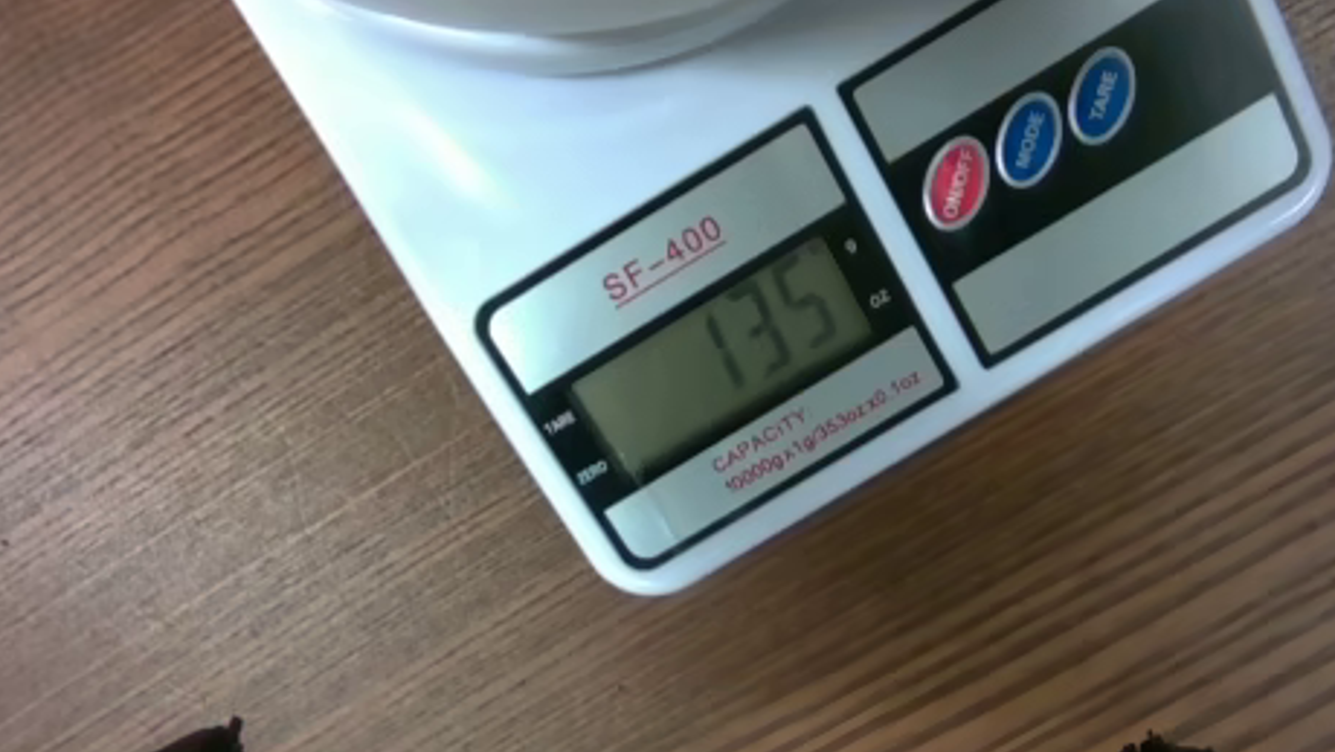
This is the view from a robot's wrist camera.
> The display, length end to end?
Best guess, 5.0 centimetres.
> width of the display?
Roughly 2.1 centimetres.
